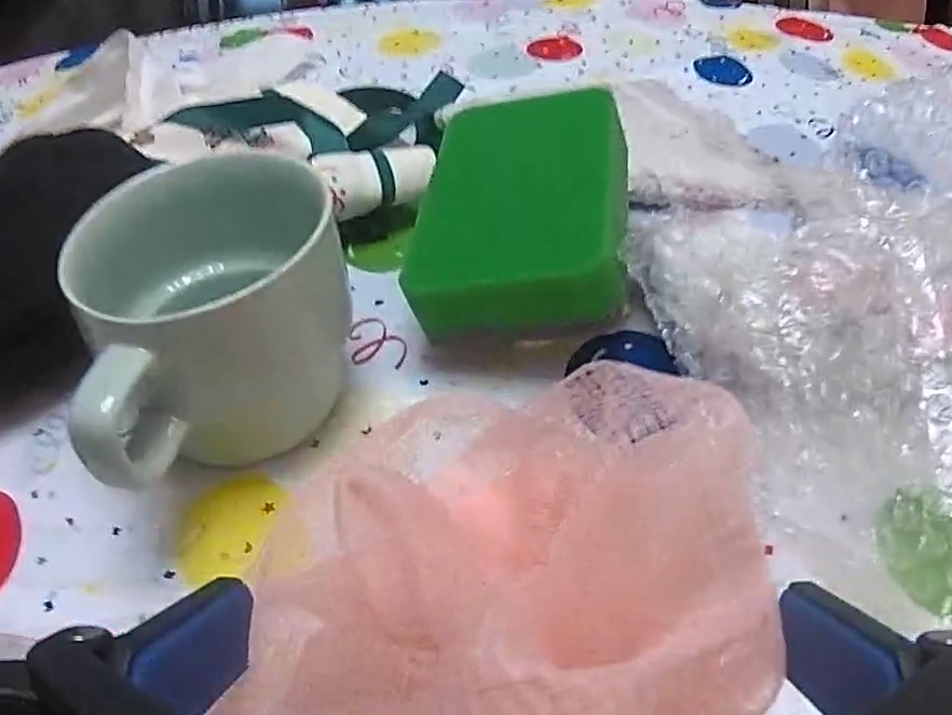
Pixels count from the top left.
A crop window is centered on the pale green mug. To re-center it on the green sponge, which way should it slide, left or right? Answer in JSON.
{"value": "right"}
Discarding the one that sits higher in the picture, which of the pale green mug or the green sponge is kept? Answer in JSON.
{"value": "the pale green mug"}
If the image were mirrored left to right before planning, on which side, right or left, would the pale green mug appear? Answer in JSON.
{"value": "right"}
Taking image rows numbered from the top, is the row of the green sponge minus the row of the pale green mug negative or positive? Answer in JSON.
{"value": "negative"}
